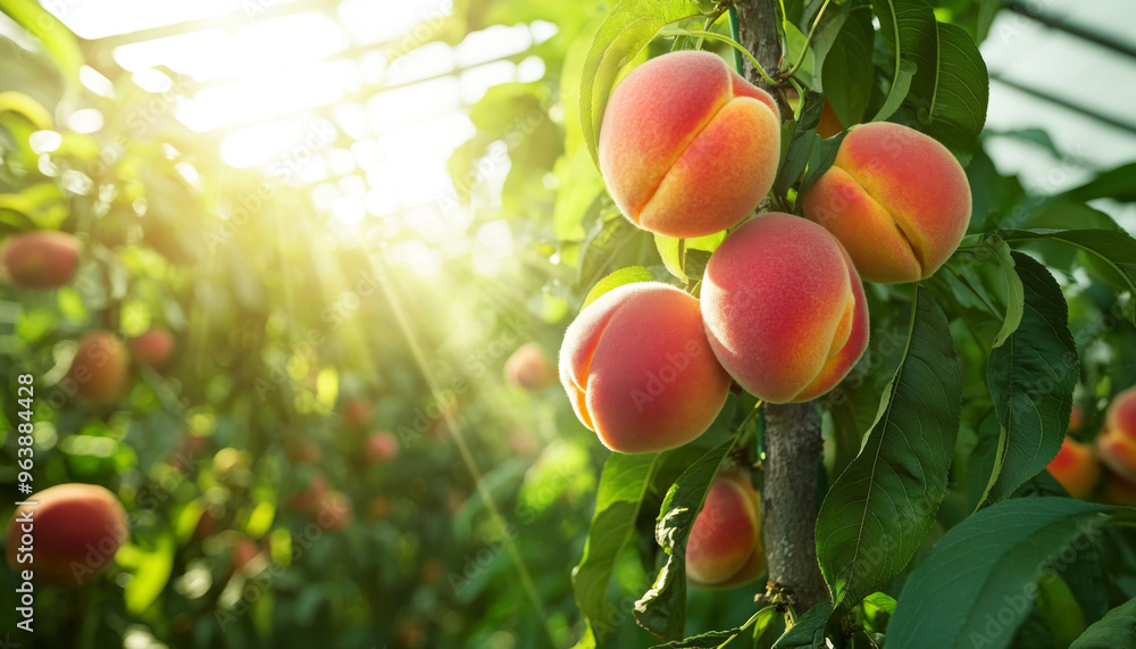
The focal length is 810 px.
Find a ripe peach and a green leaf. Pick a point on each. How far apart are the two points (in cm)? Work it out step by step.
Ripe peach: pixel (784, 309), depth ≈ 30.2 cm
Green leaf: pixel (894, 465), depth ≈ 33.1 cm
Gap across the image ≈ 8.2 cm
Depth gap = 33.1 - 30.2 = 2.9 cm
Total distance = sqrt(gap across the image^2 + depth gap^2) = sqrt(8.2^2 + 2.9^2) = 8.7 cm
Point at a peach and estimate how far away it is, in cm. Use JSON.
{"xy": [688, 144], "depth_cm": 31.3}
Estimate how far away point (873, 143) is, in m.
0.320
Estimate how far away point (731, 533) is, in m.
0.451
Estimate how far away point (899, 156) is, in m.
0.315
